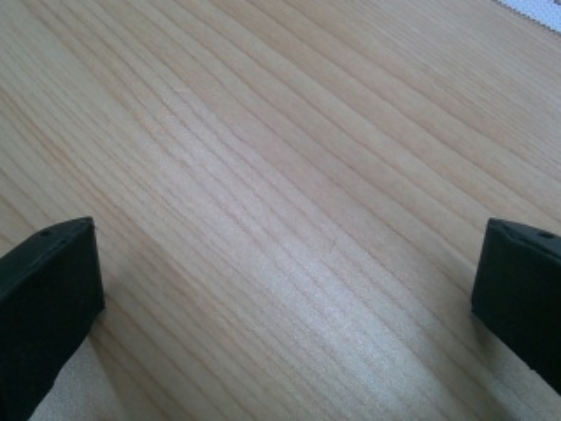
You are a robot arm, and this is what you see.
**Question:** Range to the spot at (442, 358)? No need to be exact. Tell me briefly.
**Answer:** Close to 9 cm.

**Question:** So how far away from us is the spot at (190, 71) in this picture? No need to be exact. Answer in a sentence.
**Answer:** Its depth is about 13 cm.

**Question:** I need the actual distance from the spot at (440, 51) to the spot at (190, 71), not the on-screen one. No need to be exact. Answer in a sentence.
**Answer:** They're about 9 cm apart.

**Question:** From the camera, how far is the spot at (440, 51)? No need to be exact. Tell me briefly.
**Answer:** Estimated at 14 cm.

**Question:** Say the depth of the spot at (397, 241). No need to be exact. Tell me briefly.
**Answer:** About 11 cm from the camera.

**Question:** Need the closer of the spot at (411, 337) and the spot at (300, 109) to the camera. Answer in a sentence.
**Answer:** I'd say the spot at (411, 337).

